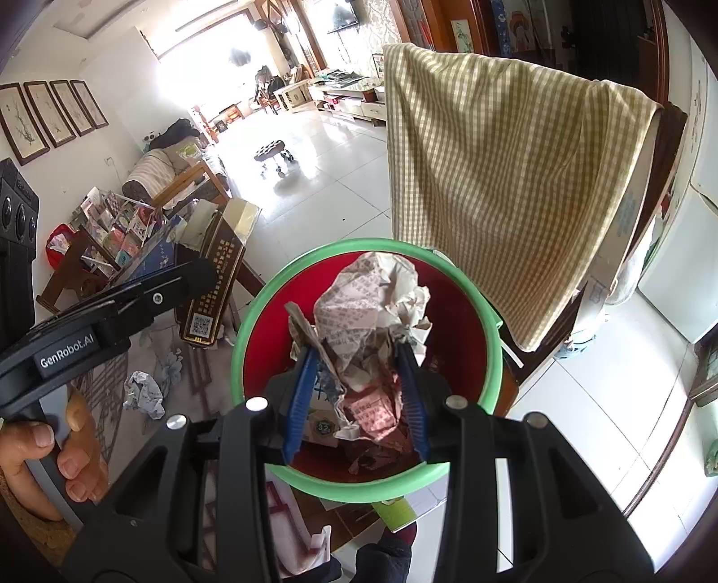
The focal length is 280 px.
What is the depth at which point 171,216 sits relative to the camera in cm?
177.3

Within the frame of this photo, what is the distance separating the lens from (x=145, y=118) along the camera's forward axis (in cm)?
226.7

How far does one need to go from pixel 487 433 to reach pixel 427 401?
23 millimetres

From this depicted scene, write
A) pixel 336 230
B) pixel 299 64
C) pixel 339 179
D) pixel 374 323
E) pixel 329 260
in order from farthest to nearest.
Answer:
pixel 299 64
pixel 339 179
pixel 336 230
pixel 329 260
pixel 374 323

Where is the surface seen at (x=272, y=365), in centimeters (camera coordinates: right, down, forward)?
(-9.4, 9.3, 28.6)

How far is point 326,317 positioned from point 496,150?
1.030 feet

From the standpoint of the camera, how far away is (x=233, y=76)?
3612mm

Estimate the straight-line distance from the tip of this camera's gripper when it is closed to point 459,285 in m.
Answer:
0.150

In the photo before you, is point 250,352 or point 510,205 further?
point 510,205

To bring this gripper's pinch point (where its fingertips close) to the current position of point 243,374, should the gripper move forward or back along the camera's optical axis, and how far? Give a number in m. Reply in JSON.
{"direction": "forward", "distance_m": 0.108}

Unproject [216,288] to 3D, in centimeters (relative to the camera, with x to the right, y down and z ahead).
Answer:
(-7.8, 0.4, 14.0)

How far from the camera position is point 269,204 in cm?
206.0

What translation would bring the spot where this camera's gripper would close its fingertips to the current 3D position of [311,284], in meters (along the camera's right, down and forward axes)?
(-0.053, -0.033, 0.179)

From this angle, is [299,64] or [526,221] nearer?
[526,221]

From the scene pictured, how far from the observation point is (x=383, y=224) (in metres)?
1.495

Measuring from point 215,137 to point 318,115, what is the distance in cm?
229.9

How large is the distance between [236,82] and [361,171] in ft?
13.248

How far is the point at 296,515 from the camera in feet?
0.667

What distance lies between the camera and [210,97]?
3.650 meters

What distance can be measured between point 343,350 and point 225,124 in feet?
19.612

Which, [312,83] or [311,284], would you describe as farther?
[312,83]

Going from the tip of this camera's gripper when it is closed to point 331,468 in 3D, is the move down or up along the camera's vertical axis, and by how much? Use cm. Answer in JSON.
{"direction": "down", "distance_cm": 13.5}

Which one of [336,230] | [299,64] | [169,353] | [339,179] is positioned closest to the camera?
[169,353]

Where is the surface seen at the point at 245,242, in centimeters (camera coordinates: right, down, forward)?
(-6.2, -2.1, 14.3)

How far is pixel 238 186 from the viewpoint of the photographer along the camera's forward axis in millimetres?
2528

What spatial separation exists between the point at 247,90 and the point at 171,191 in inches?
146.35

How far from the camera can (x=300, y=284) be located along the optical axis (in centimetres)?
30.1
